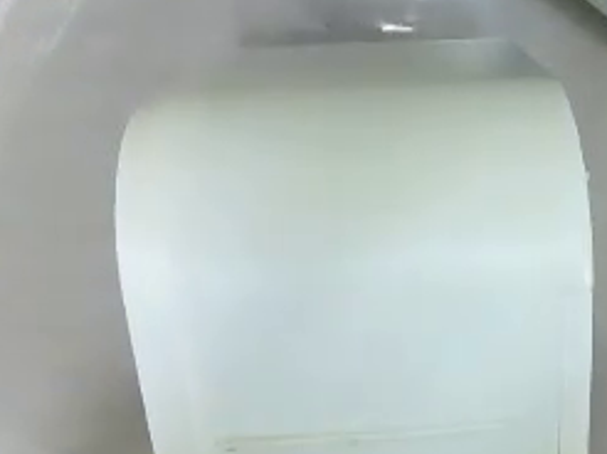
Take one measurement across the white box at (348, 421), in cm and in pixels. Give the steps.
Physical size ≈ 4.5 cm
Endpoints: (150, 428), (589, 413)
Apparent size = √((589 − 150)² + (428 − 413)²) = 439 px
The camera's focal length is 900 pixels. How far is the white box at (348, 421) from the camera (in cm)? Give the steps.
Depth = focal length × physical size / apparent size = 900 × 4.5 / 439 = 9.2 cm
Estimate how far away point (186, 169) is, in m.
0.085
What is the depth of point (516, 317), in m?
0.085
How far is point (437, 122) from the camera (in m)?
0.086
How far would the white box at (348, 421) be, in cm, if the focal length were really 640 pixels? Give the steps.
Depth = focal length × physical size / apparent size = 640 × 4.5 / 439 = 6.6 cm
